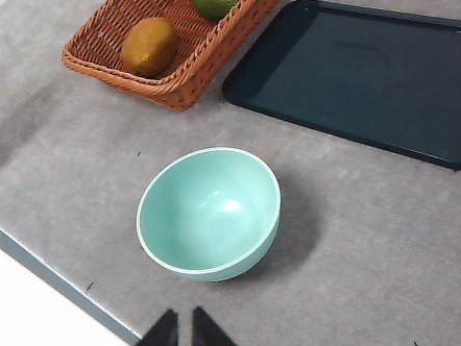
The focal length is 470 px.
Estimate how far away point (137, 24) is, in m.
0.56
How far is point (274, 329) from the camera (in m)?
0.36
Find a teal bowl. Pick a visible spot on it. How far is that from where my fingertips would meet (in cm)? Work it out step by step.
Where the fingertips would meet: pixel (186, 324), depth ≈ 12.3 cm
Teal bowl: pixel (210, 209), depth ≈ 42.3 cm
Ahead = object depth - fingertip depth = 42.3 - 12.3 = 30.0 cm
Right of the fingertips ≈ 2.4 cm
Down from the fingertips ≈ -3.1 cm
Straight-line distance = √(ahead² + right² + down²) = √(30.0² + 2.4² + (-3.1)²) = 30.3 cm
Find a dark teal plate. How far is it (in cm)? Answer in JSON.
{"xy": [409, 84], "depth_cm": 43.6}
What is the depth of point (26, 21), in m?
0.76
